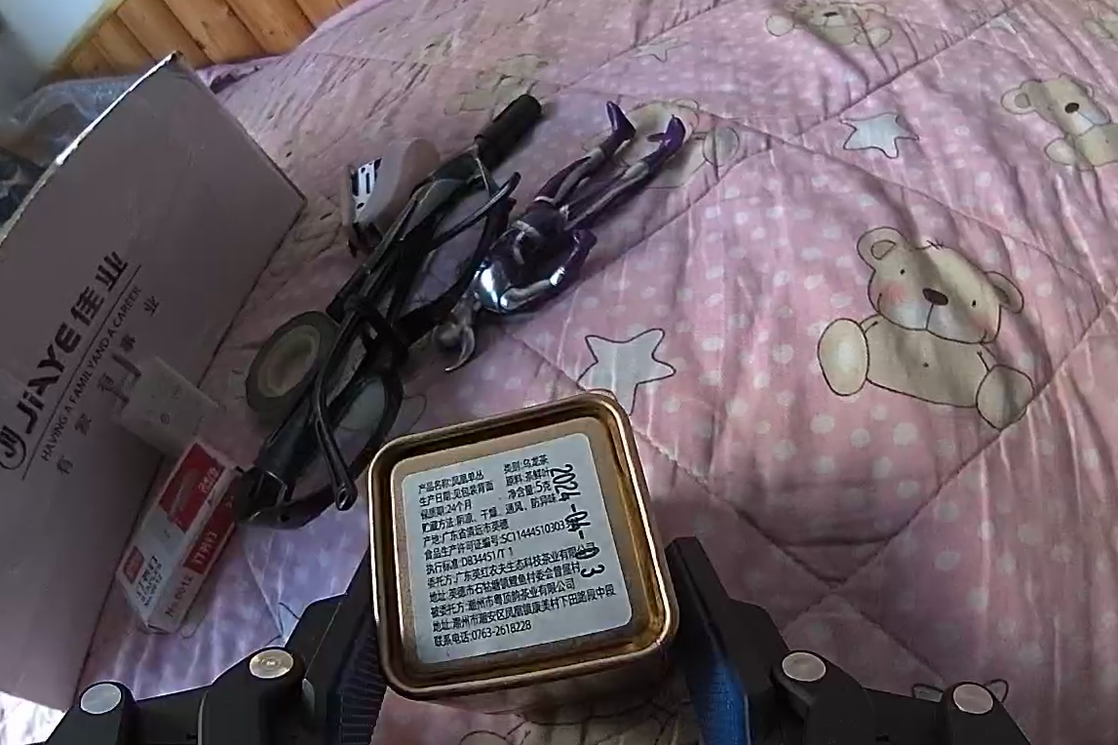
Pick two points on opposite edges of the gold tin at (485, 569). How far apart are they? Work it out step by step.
Actual size: about 4.6 cm
Opposite edges: (374, 596), (653, 529)
Size in the image = sqrt((653 - 374)^2 + (596 - 529)^2) = 287 px
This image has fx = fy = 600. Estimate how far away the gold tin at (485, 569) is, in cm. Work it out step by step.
Distance = focal length * actual size / size in the image = 600 * 4.6 / 287 = 9.6 cm
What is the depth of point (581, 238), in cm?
18.9
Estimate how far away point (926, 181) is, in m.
0.152
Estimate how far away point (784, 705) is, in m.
0.069
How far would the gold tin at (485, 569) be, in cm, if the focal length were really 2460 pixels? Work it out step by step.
Distance = focal length * actual size / size in the image = 2460 * 4.6 / 287 = 39.4 cm
